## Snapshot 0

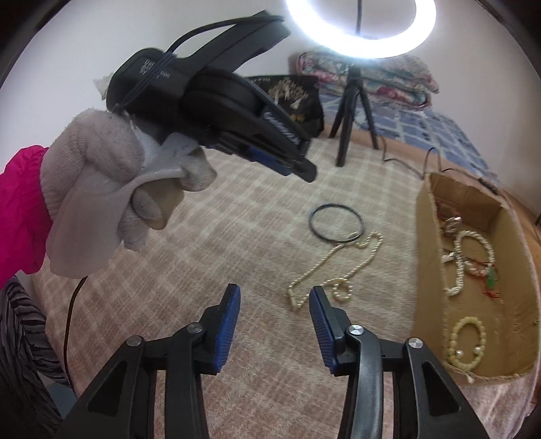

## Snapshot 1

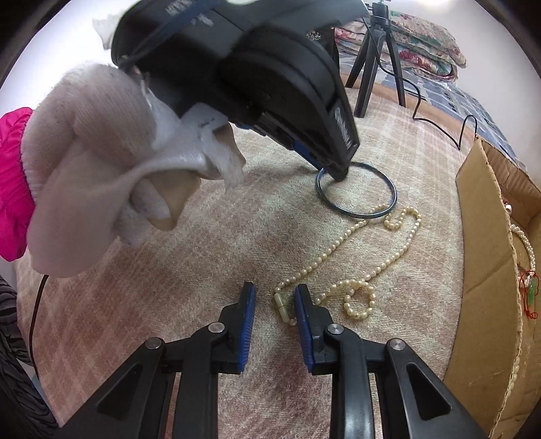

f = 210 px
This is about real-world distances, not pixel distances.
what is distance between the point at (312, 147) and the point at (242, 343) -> Roughly 95 mm
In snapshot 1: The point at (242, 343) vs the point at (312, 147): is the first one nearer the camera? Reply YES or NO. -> YES
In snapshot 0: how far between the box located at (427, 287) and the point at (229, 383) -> Roughly 193 mm
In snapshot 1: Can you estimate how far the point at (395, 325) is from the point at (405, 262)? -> Roughly 45 mm
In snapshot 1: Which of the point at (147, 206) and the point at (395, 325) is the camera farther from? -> The point at (395, 325)
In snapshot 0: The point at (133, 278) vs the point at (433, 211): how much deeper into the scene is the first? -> Roughly 46 mm
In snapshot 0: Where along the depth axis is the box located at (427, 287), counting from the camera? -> Roughly 146 mm
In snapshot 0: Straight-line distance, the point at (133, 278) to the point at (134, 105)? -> Roughly 216 mm
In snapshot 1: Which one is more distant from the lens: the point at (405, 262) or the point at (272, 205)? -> The point at (272, 205)
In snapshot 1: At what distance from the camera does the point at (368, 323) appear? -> Roughly 104 mm
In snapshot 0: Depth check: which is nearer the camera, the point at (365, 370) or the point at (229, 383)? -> The point at (365, 370)
